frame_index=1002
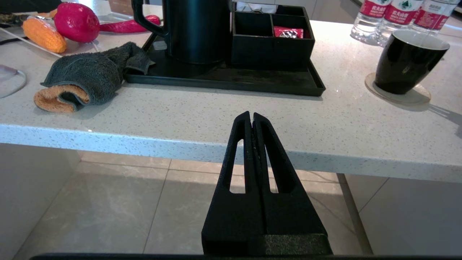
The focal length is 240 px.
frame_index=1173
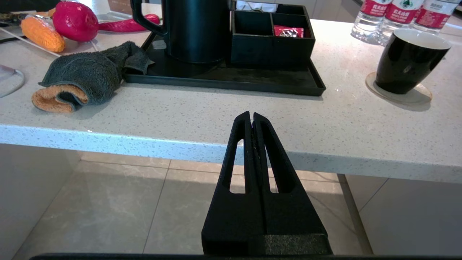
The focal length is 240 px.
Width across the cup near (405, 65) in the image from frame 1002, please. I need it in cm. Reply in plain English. Looks like 8.6 centimetres.
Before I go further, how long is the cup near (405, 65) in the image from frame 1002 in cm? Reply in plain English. I make the cup near (405, 65) in the image from frame 1002 about 12.7 centimetres.
